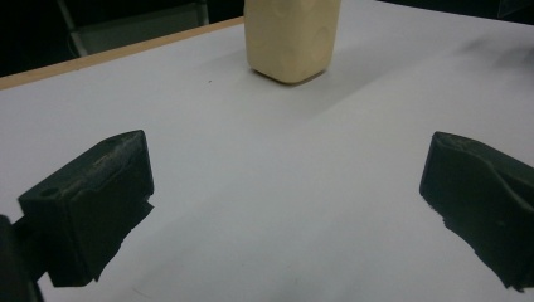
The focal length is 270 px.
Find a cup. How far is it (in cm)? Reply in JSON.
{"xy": [292, 38], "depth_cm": 26.5}
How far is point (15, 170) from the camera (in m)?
0.20
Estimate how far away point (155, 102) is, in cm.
28.2
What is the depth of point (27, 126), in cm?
24.8
